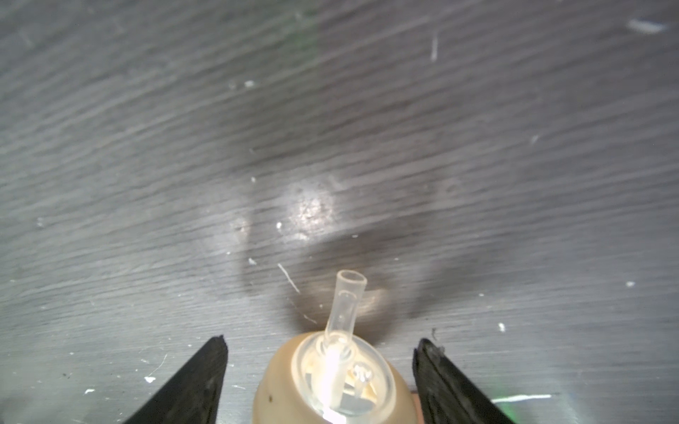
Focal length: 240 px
Question: How much should the hand move in the plane perpendicular to the gripper's axis to point right at the nipple collar at [271, 388]? No need to be exact. Write numbers in words.
Answer: Left: two centimetres, then down: zero centimetres

Question: i need the depth for the nipple collar at [271, 388]
No need to be exact. Write numbers in words.
Answer: Eight centimetres

